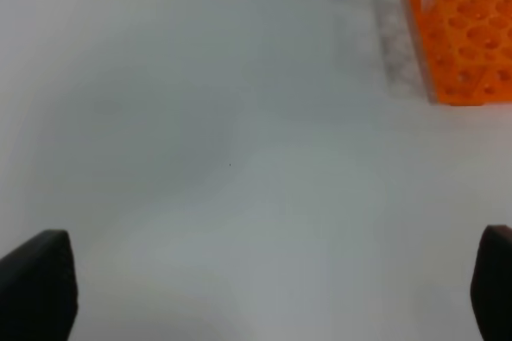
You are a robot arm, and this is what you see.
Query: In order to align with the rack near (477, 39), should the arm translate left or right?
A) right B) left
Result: A
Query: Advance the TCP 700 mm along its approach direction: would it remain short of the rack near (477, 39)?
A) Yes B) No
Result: B
